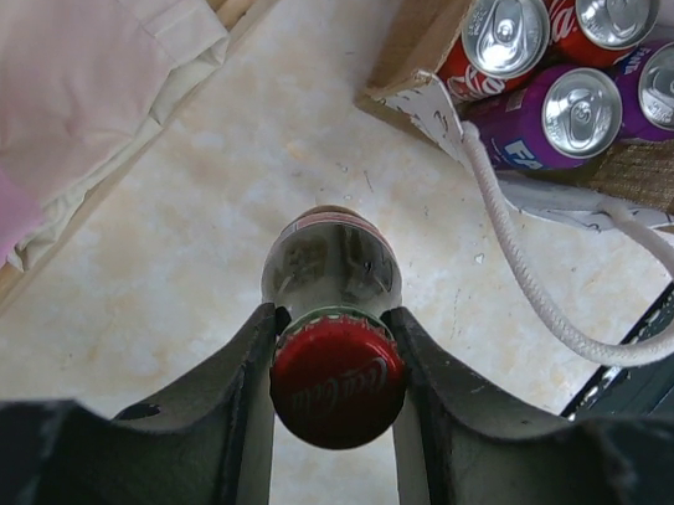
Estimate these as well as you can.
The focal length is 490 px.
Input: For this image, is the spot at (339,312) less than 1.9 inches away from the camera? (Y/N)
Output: N
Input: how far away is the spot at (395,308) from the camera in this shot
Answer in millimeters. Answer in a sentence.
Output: The spot at (395,308) has a depth from the camera of 151 millimeters.
